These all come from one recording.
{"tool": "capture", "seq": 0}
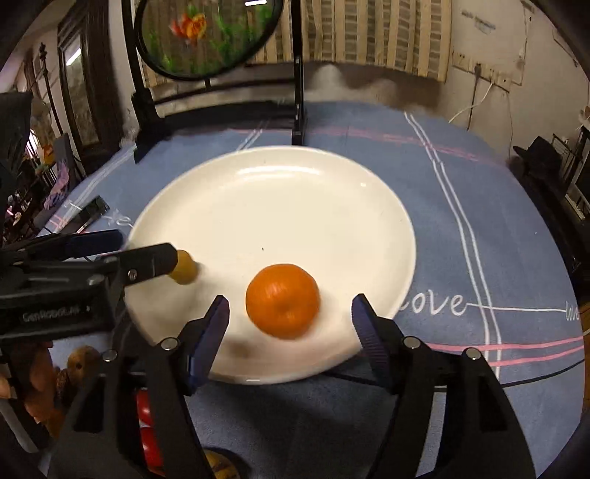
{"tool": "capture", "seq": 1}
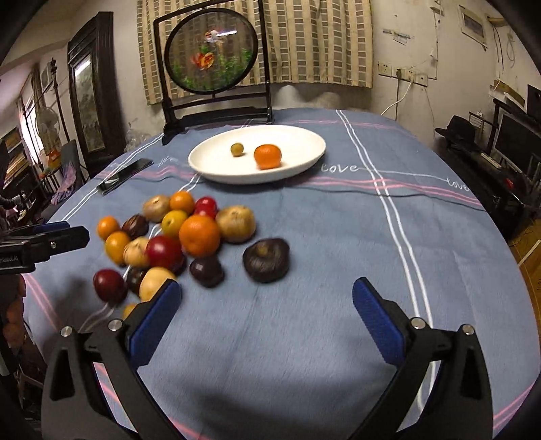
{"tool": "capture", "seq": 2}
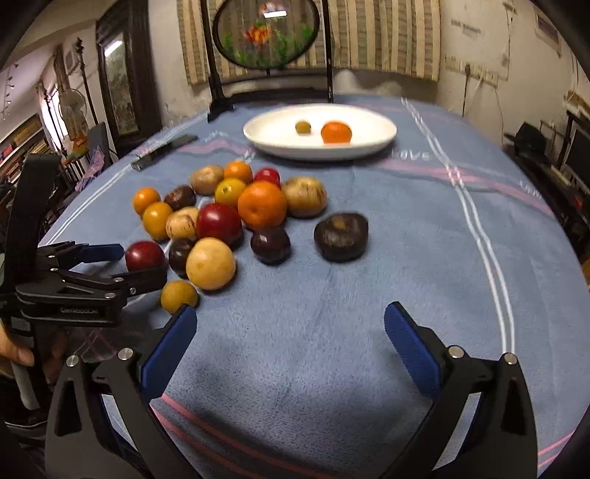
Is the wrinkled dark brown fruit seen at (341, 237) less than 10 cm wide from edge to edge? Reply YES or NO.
YES.
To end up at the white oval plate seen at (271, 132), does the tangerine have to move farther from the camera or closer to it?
farther
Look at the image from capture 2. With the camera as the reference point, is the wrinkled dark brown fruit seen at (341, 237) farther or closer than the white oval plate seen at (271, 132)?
closer
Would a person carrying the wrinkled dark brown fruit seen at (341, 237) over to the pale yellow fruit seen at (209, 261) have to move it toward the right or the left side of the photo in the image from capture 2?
left
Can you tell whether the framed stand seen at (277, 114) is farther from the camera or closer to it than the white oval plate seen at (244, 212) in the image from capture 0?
farther
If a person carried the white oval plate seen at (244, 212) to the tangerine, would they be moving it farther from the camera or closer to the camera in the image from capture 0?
closer
